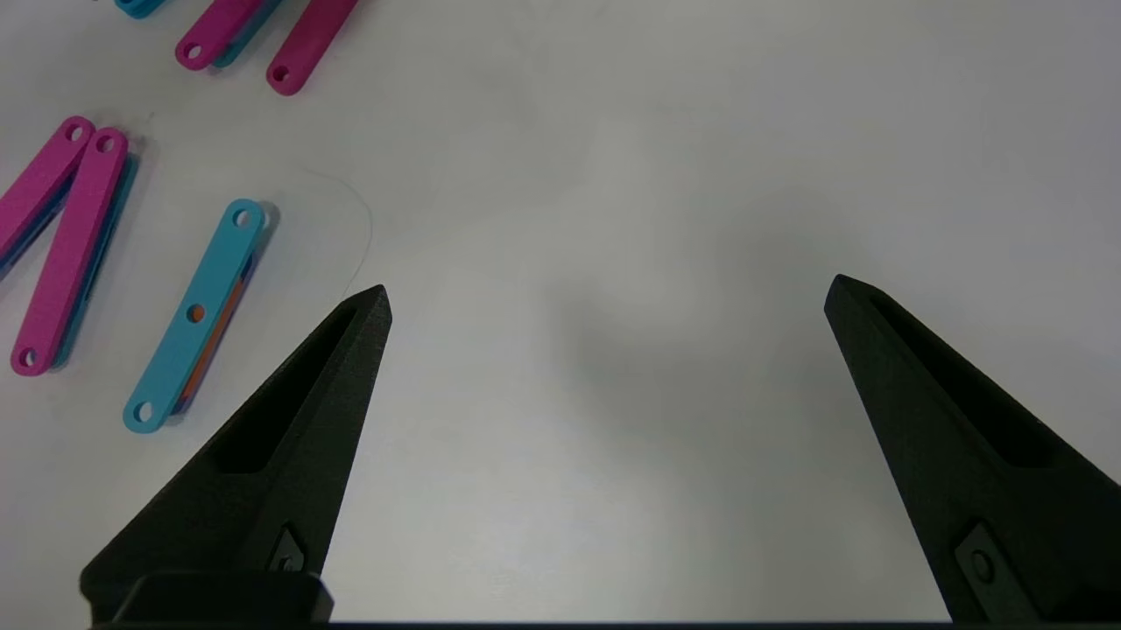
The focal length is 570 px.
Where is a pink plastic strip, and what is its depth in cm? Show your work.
Position in the image: (102, 158)
Endpoints: (26, 375), (114, 129)
Apparent span = sqrt((114 - 26)^2 + (375 - 129)^2) = 261 px
Real span ≈ 12.8 cm
Depth = focal length * real span / apparent span = 570 * 12.8 / 261 = 28.0 cm
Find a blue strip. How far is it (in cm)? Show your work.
Position in the image: (235, 239)
Endpoints: (137, 432), (255, 202)
Apparent span = sqrt((255 - 137)^2 + (432 - 202)^2) = 259 px
Real span ≈ 11.8 cm
Depth = focal length * real span / apparent span = 570 * 11.8 / 259 = 26.0 cm
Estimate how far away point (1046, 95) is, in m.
0.256
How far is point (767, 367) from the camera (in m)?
0.247
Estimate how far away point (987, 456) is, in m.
0.076
